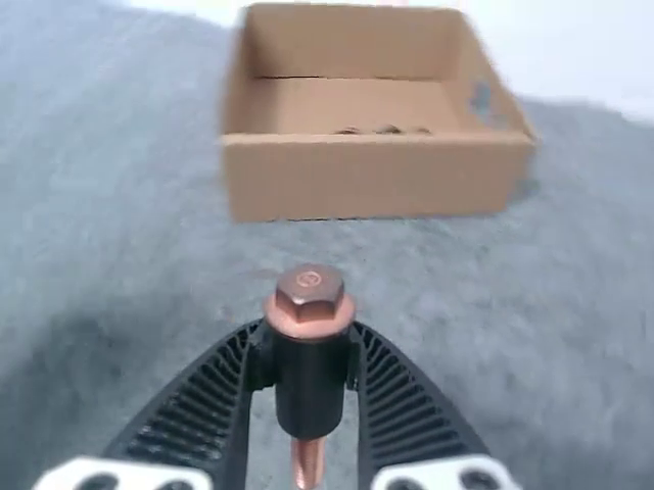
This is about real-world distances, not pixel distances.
I'm wondering how far the spot at [267, 152] is from the spot at [72, 162].
=> approx 169 millimetres
I'm wondering how far the spot at [278, 39] is from the spot at [238, 383].
=> approx 365 millimetres
I'm wondering how far the spot at [216, 221] is from the spot at [354, 342].
=> approx 217 millimetres
